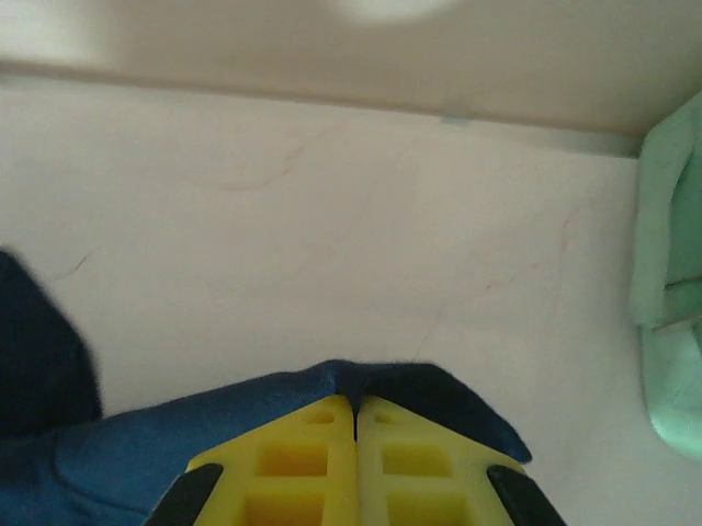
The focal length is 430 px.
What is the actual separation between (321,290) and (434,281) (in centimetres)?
8.3

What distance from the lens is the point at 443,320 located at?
308mm

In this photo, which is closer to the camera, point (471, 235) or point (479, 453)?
point (479, 453)

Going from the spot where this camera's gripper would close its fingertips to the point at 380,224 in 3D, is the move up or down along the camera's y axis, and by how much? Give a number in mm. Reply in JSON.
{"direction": "up", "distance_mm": 63}

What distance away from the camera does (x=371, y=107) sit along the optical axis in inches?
14.18

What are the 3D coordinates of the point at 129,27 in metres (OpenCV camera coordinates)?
(-0.166, -0.178, 0.323)

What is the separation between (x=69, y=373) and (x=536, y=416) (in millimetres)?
327

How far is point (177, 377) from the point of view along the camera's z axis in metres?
0.305

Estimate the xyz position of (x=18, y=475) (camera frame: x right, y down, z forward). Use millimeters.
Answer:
(-199, 128, 258)

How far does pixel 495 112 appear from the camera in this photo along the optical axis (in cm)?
35.0

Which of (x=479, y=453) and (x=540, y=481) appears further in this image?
(x=540, y=481)

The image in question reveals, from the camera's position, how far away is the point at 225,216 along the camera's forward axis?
0.335 m

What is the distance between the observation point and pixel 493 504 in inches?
2.16

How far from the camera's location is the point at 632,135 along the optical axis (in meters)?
0.345

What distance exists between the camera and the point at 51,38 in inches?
13.66

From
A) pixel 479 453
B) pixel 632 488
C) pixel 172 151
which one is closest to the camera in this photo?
pixel 479 453

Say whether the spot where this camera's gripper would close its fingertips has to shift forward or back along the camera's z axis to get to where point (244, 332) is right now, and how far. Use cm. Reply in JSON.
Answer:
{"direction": "forward", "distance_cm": 21.8}

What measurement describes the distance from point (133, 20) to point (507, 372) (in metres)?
0.371

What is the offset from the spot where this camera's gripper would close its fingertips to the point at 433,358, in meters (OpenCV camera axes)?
(0.058, 0.034, 0.208)

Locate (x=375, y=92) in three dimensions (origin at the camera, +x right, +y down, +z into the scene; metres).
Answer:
(0.022, -0.139, 0.351)

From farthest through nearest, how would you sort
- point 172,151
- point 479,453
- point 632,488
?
1. point 172,151
2. point 632,488
3. point 479,453

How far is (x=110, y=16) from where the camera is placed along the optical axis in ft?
1.035

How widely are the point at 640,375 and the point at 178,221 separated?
1.160ft

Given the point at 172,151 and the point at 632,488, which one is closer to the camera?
the point at 632,488

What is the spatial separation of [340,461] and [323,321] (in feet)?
0.814

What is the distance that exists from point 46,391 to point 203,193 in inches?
6.99

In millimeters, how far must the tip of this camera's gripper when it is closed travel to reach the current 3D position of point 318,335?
217
